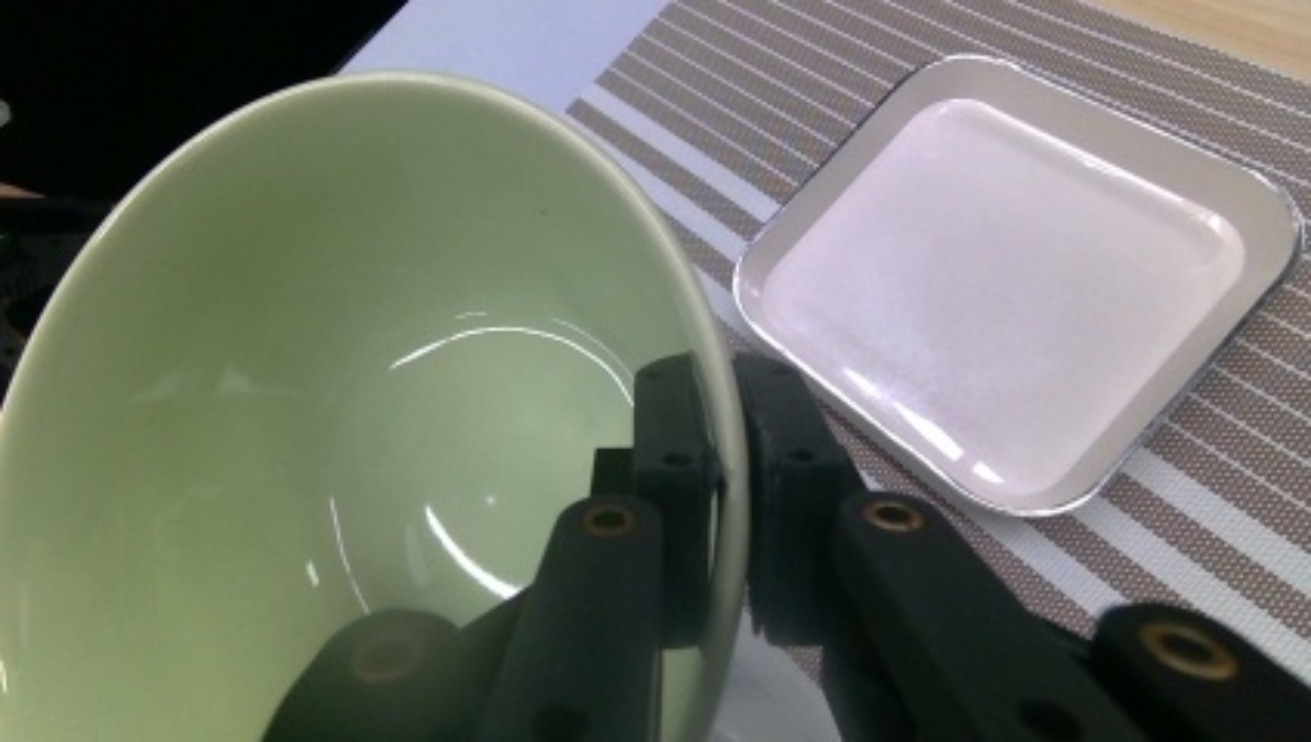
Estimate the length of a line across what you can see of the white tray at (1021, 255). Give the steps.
Actual size ≈ 15.7 cm
Opposite edges: (861, 128), (1172, 397)
Apparent size = √((1172 − 861)² + (397 − 128)²) = 411 px
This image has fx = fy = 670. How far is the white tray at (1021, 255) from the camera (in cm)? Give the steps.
Depth = focal length × actual size ÷ apparent size = 670 × 15.7 ÷ 411 = 25.6 cm
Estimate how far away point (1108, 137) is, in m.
0.258
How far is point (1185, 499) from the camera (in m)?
0.220
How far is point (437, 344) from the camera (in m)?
0.142
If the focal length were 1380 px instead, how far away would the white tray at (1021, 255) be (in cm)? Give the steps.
Depth = focal length × actual size ÷ apparent size = 1380 × 15.7 ÷ 411 = 52.7 cm
